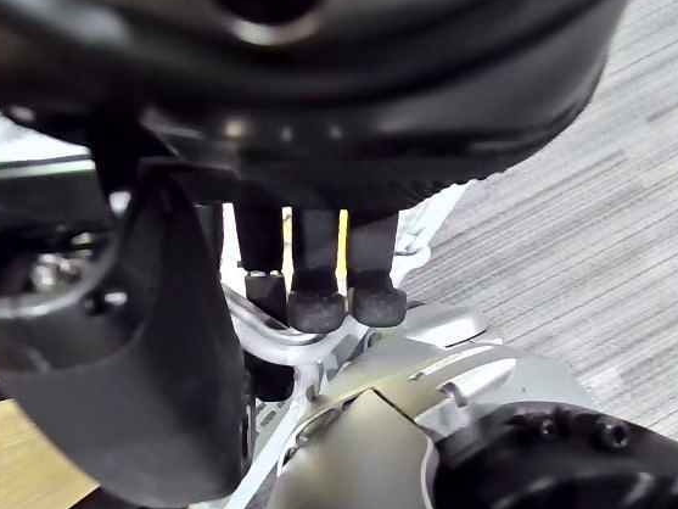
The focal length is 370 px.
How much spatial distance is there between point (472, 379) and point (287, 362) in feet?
0.288

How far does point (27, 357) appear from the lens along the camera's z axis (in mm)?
48

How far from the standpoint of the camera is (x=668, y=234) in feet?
2.180

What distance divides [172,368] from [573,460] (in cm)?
9.0

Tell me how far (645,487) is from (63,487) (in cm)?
39.0

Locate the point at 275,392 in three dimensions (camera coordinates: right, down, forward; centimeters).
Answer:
(-2.2, 4.8, 12.6)

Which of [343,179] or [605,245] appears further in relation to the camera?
[605,245]

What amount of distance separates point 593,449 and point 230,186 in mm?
99

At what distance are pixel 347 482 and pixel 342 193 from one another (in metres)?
0.110

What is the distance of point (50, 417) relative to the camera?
57 millimetres

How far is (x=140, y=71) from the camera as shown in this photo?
43 millimetres

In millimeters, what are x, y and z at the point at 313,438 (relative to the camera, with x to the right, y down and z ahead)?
(-11, 82, 160)

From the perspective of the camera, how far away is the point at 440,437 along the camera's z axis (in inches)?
5.37

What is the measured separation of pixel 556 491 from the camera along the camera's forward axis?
0.081 metres

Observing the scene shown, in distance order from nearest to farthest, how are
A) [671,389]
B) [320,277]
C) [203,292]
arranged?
[203,292]
[320,277]
[671,389]

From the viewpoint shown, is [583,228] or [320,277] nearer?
[320,277]

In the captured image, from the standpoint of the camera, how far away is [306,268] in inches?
5.01

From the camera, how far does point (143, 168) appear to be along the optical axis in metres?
0.055

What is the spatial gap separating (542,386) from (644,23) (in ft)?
2.777

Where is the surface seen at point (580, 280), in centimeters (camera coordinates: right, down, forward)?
(42.3, 4.7, 66.0)

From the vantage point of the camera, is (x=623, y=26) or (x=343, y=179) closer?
(x=343, y=179)

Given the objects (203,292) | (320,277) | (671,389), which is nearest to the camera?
(203,292)

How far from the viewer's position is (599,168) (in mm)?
673
